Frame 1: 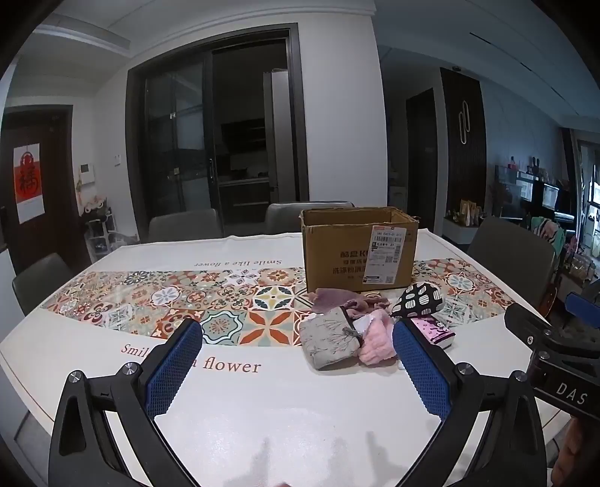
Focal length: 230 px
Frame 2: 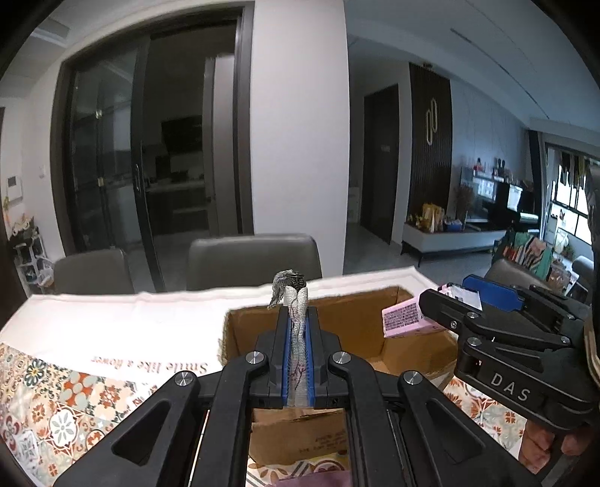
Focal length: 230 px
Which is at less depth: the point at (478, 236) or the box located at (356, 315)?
the box located at (356, 315)
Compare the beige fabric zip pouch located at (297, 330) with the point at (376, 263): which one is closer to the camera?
the beige fabric zip pouch located at (297, 330)
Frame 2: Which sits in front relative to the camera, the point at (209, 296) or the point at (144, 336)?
the point at (144, 336)
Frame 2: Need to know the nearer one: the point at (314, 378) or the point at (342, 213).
the point at (314, 378)
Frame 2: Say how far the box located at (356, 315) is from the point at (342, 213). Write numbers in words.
one thousand one hundred ninety-one millimetres
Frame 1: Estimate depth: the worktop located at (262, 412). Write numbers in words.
two hundred thirty-one millimetres
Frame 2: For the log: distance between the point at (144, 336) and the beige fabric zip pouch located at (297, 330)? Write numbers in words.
four hundred forty-four millimetres
